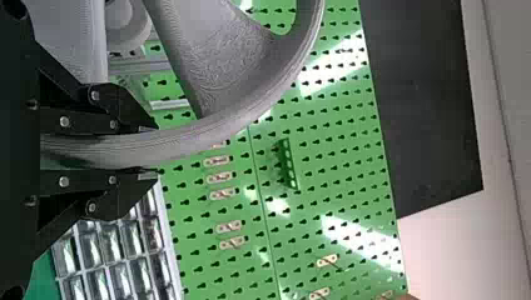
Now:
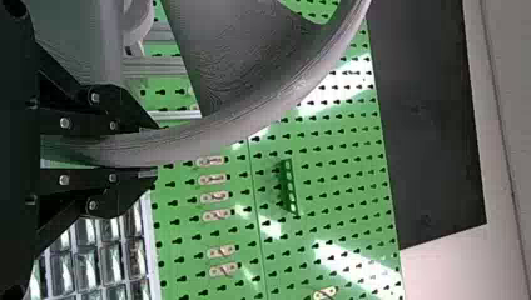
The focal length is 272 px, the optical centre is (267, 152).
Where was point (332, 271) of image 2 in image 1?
[333, 240]
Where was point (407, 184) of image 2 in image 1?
[404, 156]
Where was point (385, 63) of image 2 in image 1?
[378, 37]
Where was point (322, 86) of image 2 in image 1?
[316, 66]
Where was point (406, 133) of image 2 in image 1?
[401, 106]
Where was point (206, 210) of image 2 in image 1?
[212, 190]
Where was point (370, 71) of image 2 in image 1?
[362, 48]
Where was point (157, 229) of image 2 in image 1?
[169, 209]
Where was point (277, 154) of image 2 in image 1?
[275, 134]
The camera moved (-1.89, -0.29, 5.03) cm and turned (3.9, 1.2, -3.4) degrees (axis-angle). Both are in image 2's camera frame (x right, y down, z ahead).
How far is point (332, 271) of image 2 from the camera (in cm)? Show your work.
In image 1: (333, 240)
Lens distortion: small
Corrected for the turn = (333, 240) rotated by (-3.9, -1.2, 3.4) degrees = (323, 264)
Shift in x = 323 - 332 = -9 px, too small to triangulate
Depth by eye ≈ 85.3 cm
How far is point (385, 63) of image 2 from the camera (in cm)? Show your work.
In image 1: (378, 37)
Lens distortion: small
Corrected for the turn = (378, 37) rotated by (-3.9, -1.2, 3.4) degrees = (375, 65)
Shift in x = 375 - 385 = -10 px
Pixels from centre = 375 - 267 = 108 px
Depth = (focal length * move right - pixels from centre * move ahead) / shift = (272 * (-1.89) - 108 * 5.03) / (-10) = (-514.08 - 543.24) / (-10) = -1057.32 / (-10) = 105.7 cm
